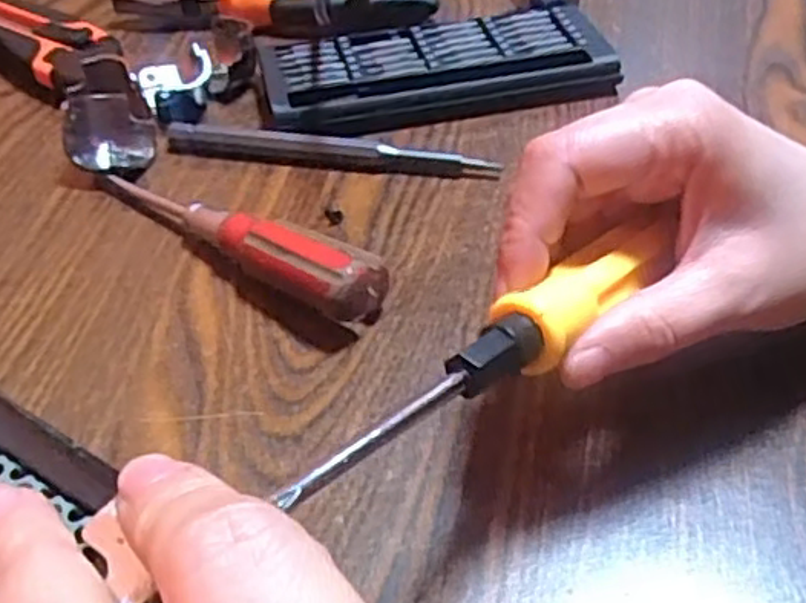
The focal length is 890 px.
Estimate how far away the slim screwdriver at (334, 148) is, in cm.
36.5
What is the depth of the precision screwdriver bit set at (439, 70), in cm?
41.2
